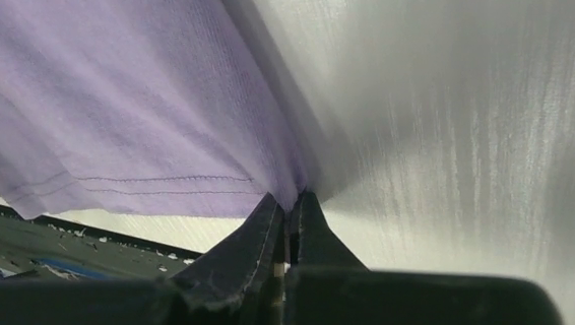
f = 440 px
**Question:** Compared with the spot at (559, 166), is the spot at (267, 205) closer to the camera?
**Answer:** nope

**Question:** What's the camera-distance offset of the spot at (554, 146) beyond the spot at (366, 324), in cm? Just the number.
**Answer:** 6.3

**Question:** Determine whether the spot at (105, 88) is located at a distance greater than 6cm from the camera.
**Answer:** yep

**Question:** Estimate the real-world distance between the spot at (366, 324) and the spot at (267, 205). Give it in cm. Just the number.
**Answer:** 9.3

